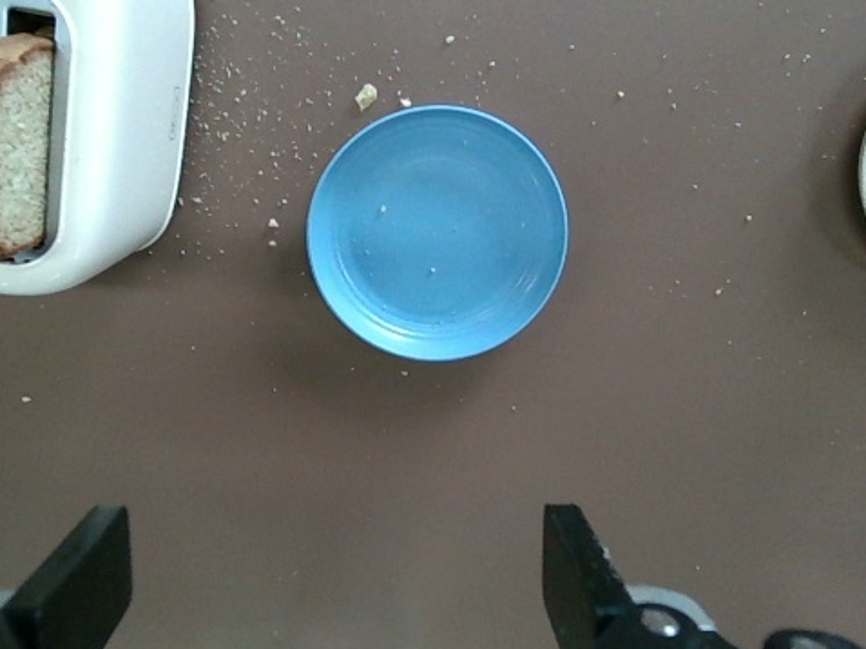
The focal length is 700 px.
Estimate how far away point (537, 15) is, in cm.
51.7
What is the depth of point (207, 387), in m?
0.585
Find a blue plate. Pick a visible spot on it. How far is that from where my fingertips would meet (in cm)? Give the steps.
Where the fingertips would meet: pixel (338, 519), depth ~ 16.4 cm
Blue plate: pixel (439, 223), depth ~ 54.7 cm
Forward = object depth - fingertip depth = 54.7 - 16.4 = 38.3 cm
Right of the fingertips ~ 5.4 cm
Down from the fingertips ~ -8.6 cm
Total distance = sqrt(forward**2 + right**2 + down**2) = sqrt(38.3**2 + 5.4**2 + (-8.6)**2) = 39.6 cm
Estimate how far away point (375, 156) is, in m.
0.529
